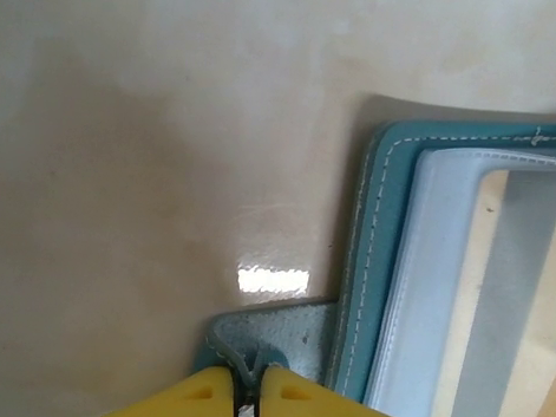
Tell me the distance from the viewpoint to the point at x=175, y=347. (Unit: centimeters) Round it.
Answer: It's about 9 cm away.
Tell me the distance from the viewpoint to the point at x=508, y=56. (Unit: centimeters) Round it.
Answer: It's about 10 cm away.
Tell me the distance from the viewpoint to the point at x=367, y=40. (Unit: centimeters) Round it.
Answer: It's about 8 cm away.
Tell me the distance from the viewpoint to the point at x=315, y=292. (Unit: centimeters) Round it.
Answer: It's about 10 cm away.
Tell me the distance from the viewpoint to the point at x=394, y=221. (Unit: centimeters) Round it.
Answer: It's about 10 cm away.
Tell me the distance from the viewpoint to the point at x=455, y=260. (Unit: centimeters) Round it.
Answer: It's about 11 cm away.
